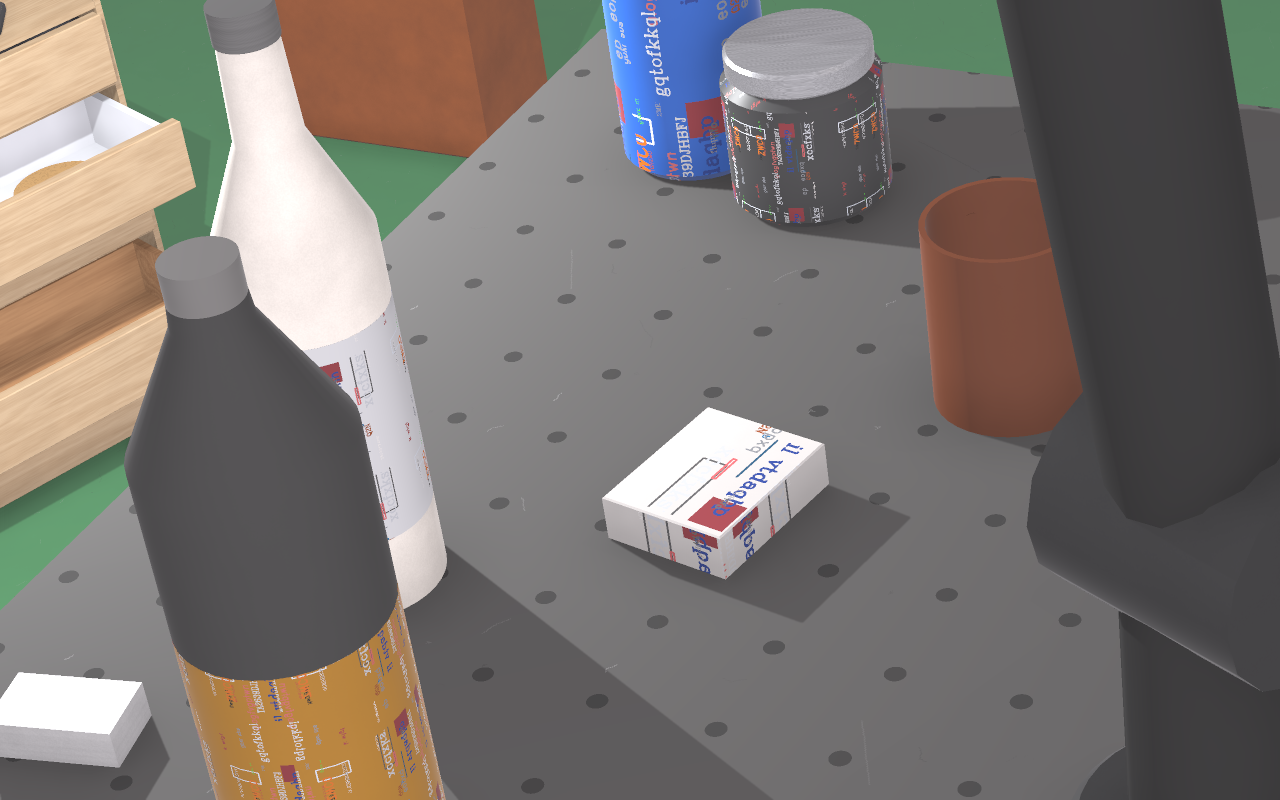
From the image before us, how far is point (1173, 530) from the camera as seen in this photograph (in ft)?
3.311

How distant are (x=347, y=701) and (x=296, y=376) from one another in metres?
0.130

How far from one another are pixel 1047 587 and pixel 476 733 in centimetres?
26.4

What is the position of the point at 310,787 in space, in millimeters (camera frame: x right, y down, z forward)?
(-125, 147, 1109)

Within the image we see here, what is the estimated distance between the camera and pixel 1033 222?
4.697ft

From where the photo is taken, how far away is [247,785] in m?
1.115

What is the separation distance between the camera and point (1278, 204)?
1562 millimetres

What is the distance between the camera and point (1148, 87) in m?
0.892

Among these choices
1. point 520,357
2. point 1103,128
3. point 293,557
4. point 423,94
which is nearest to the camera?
point 1103,128

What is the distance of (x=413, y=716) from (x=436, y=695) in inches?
7.02

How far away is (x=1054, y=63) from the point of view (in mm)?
893

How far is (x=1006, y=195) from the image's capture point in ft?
4.685

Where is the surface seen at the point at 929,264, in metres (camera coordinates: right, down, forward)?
(0.137, -0.064, 1.390)

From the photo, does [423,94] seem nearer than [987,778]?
No

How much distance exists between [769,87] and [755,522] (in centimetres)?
30.1

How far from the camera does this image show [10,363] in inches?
111.17

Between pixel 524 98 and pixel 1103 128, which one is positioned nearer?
pixel 1103 128
